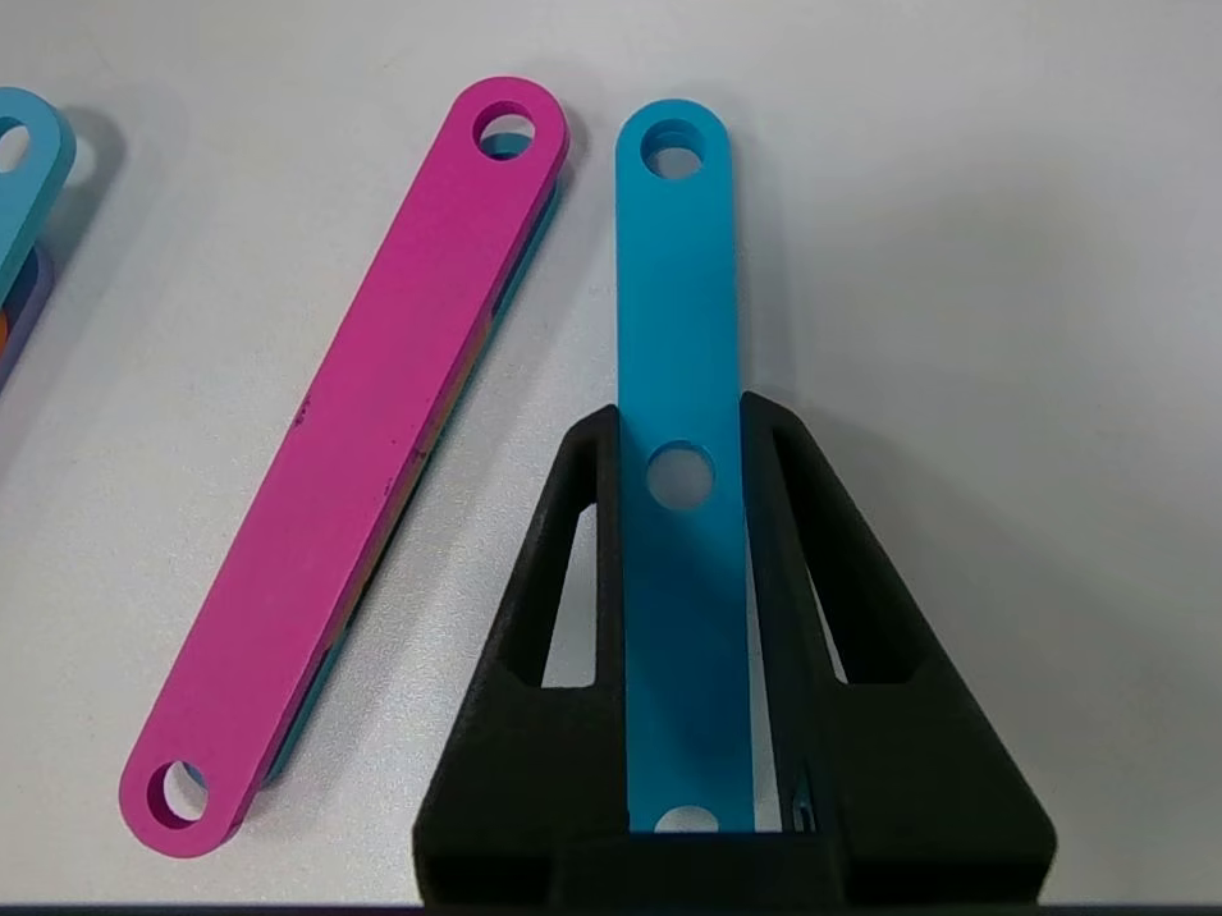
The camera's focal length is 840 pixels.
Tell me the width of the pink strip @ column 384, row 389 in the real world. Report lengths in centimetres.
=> around 2.1 centimetres
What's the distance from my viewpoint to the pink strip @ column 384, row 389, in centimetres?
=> around 12.6 centimetres
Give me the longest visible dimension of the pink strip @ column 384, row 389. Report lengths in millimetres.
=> around 129 millimetres
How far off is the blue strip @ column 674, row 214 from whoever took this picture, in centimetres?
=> around 12.7 centimetres
